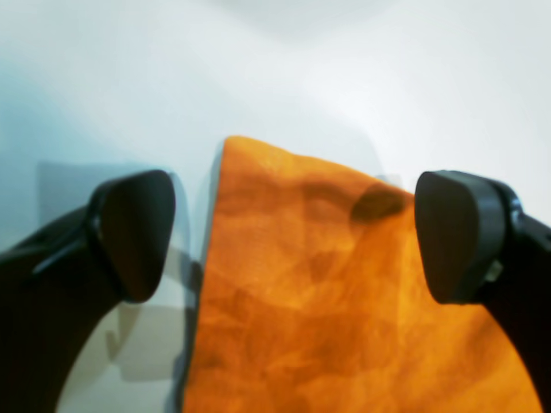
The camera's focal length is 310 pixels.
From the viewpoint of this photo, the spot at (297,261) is 13 centimeters away.
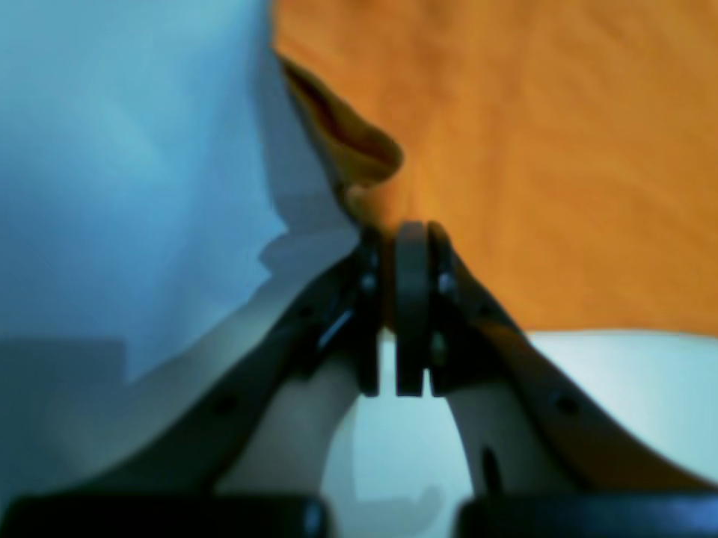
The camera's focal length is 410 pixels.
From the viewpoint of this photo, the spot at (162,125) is 14 centimeters away.
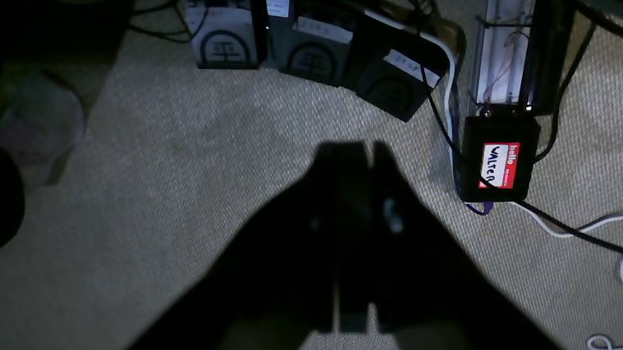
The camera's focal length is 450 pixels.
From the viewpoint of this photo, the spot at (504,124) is 64 centimeters away.
